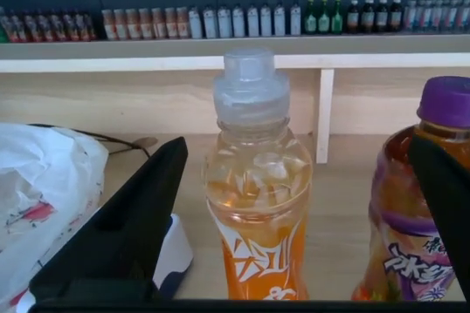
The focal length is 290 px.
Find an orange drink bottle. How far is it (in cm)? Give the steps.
Location: (259, 200)
Endpoints: (204, 174), (312, 174)
Span in pixels = 312 − 204 = 108 px
Real span ≈ 5.9 cm
Depth = focal length × real span ÷ span in pixels = 290 × 5.9 ÷ 108 = 15.8 cm
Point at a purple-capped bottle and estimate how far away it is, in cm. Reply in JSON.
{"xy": [405, 221], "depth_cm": 15.1}
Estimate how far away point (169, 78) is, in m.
0.519
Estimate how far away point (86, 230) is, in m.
0.071
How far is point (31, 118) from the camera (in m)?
0.585
